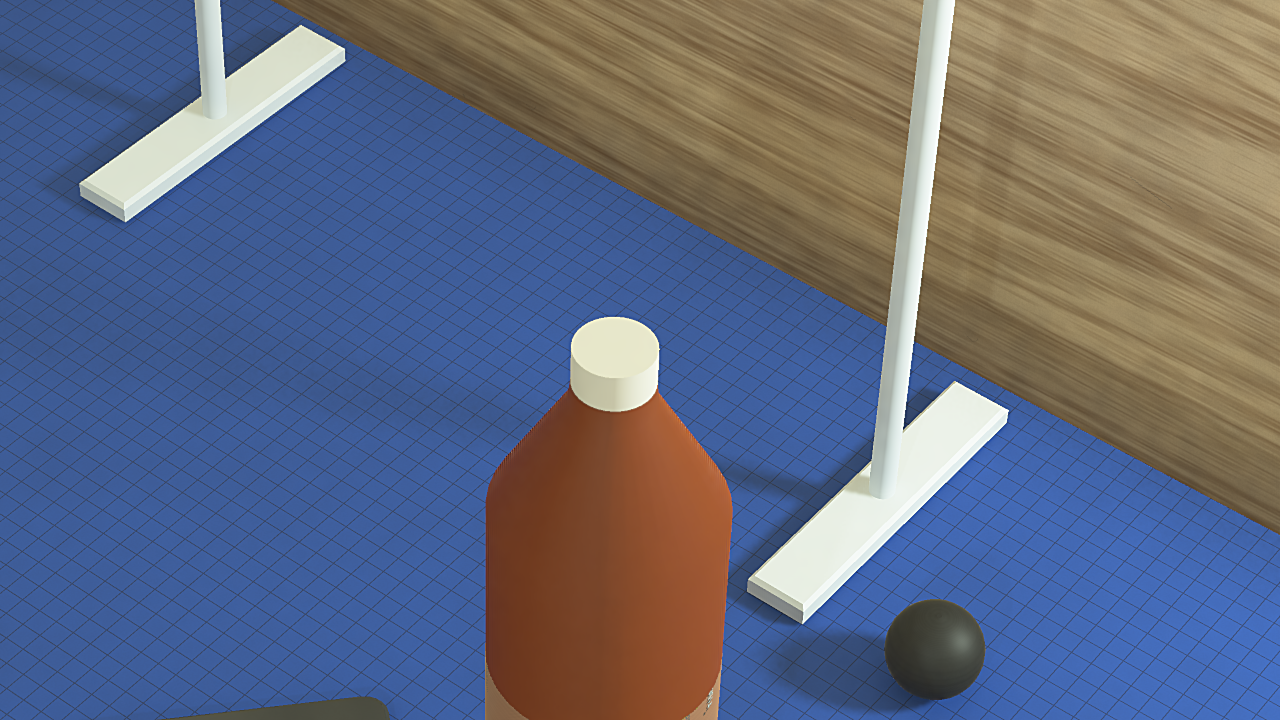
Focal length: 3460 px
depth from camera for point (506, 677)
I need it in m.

1.26

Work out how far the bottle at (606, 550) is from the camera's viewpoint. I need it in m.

1.20

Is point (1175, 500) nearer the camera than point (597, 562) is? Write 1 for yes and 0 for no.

0

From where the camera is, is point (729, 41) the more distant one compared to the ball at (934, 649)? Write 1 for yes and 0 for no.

1

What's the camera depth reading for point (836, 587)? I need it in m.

1.51

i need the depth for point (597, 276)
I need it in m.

1.66

